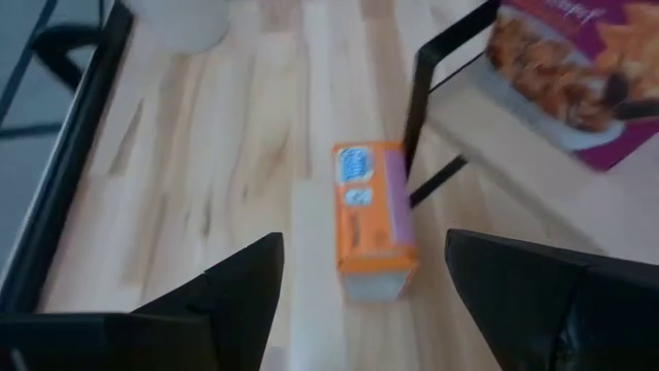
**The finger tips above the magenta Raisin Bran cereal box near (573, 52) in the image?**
No

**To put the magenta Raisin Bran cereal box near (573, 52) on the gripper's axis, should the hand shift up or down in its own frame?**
Up

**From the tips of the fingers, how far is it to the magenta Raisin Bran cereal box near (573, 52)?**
11.1 cm

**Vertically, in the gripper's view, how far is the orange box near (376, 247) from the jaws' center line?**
Down: 2.4 cm

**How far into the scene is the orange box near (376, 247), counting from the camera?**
15.7 cm

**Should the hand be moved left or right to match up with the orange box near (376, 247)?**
Right

